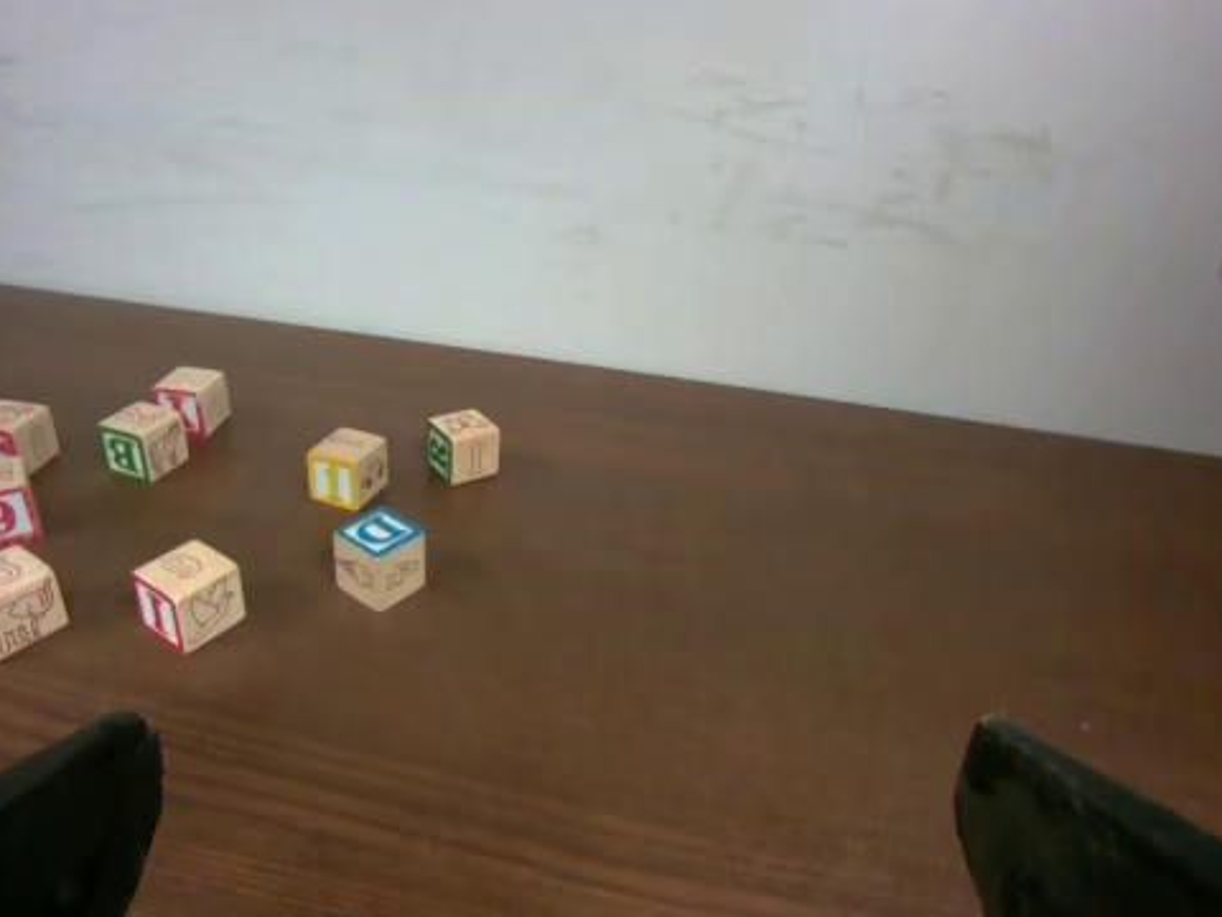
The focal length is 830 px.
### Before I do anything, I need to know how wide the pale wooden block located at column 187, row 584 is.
4.3 centimetres.

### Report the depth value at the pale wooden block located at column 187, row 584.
33.3 centimetres.

